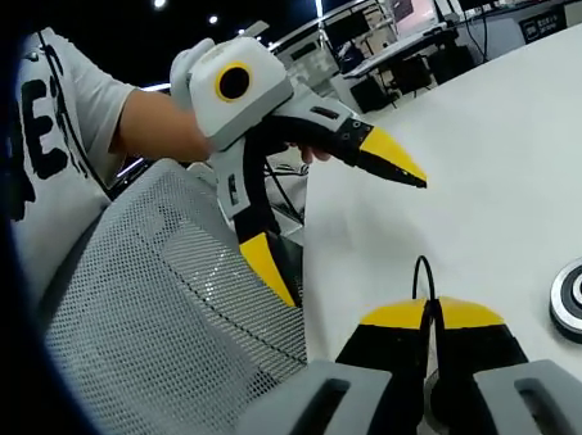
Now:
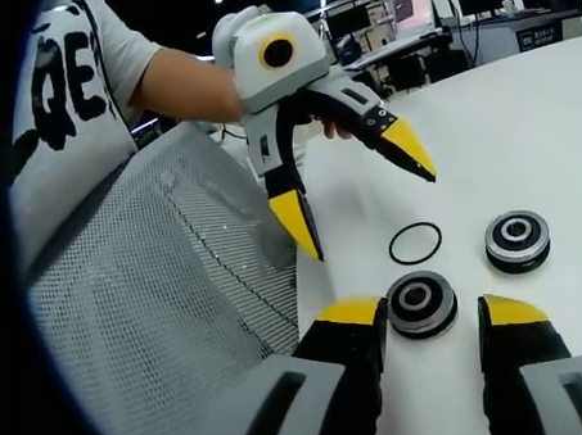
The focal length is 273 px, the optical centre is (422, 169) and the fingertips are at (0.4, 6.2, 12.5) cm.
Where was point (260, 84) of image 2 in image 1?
[221, 119]
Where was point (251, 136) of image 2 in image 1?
[219, 177]
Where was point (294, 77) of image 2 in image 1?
[257, 106]
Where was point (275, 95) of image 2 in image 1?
[240, 128]
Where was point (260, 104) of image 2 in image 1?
[226, 140]
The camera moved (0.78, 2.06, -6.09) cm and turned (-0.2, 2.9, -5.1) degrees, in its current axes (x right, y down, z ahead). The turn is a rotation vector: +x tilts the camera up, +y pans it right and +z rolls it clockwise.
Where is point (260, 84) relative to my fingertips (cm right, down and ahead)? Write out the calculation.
In image 1: (221, 119)
Lens distortion: too large to triangulate
Estimated depth ≈ 16.6 cm
Right of the camera ≈ -11.8 cm
Down from the camera ≈ -6.3 cm
From the fingertips = (right, down, depth) − fingertips = (-11.8, -6.3, 16.6) − (0.4, 6.2, 12.5) = (-12.2, -12.5, 4.1) cm
Is that point where the fingertips would close? no
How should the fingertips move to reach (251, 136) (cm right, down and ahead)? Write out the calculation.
In image 1: (219, 177)
Lens distortion: too large to triangulate
Estimated depth ≈ 18.0 cm
Right of the camera ≈ -13.2 cm
Down from the camera ≈ -2.6 cm
From the fingertips = (right, down, depth) − fingertips = (-13.2, -2.6, 18.0) − (0.4, 6.2, 12.5) = (-13.6, -8.8, 5.5) cm
Is that point where the fingertips would close? no
